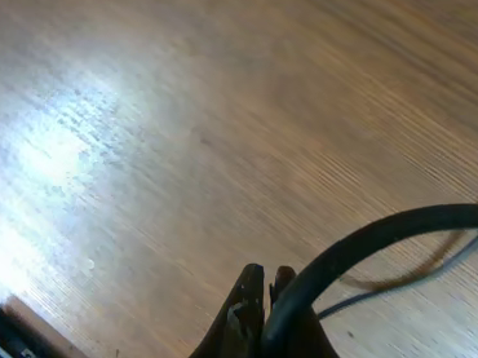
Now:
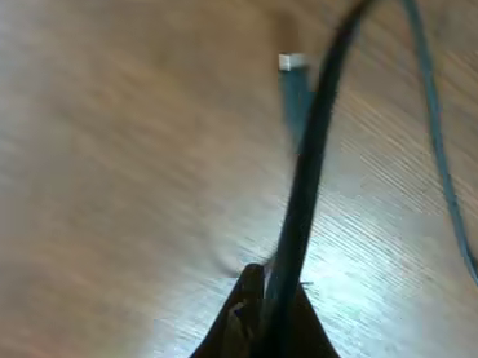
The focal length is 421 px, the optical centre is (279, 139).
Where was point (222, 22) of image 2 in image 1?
[323, 68]
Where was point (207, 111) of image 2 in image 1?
[311, 142]
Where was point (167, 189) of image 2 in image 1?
[279, 210]
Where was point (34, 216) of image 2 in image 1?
[182, 226]
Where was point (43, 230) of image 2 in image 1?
[187, 239]
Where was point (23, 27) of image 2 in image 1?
[187, 80]
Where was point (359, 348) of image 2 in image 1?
out of view
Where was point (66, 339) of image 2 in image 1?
[196, 343]
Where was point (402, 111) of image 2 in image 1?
out of view
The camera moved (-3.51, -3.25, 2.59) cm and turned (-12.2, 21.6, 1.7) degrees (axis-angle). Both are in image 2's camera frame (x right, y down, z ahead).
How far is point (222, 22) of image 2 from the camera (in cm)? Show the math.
Match in image 1: (323, 68)
Lens distortion: small
Corrected for the turn = (323, 68) rotated by (12.2, -21.6, -1.7) degrees = (154, -33)
Shift in x = 154 - 222 = -68 px
Pixels from centre = 154 - 279 = -125 px
Depth = (focal length * move right - pixels from centre * move ahead) / shift = (421 * (-3.51) - (-125) * 2.59) / (-68) = (-1477.71 - (-323.75)) / (-68) = -1153.96 / (-68) = 17.0 cm
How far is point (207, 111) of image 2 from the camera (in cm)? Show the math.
Match in image 1: (311, 142)
Lens distortion: small
Corrected for the turn = (311, 142) rotated by (12.2, -21.6, -1.7) degrees = (145, 50)
Shift in x = 145 - 207 = -62 px
Pixels from centre = 145 - 279 = -134 px
Depth = (focal length * move right - pixels from centre * move ahead) / shift = (421 * (-3.51) - (-134) * 2.59) / (-62) = (-1477.71 - (-347.06)) / (-62) = -1130.65 / (-62) = 18.2 cm
